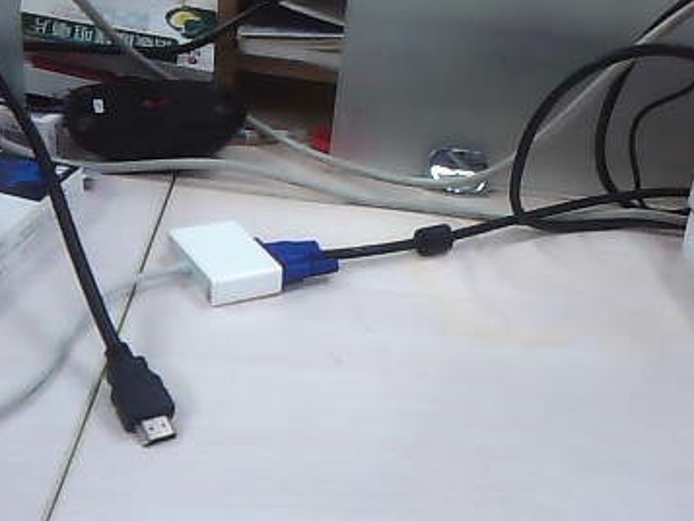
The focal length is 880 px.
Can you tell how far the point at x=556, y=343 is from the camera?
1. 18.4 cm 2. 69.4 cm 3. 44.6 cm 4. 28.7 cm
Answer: 3.
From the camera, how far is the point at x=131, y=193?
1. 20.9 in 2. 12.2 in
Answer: 1.
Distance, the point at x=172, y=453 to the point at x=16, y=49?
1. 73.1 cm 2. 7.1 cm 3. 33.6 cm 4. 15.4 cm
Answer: 3.
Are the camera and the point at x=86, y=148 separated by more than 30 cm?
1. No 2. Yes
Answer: 2.
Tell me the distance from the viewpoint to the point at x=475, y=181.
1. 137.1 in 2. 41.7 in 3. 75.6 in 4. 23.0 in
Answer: 4.
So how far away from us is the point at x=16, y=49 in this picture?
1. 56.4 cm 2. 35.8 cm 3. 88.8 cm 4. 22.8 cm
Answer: 1.
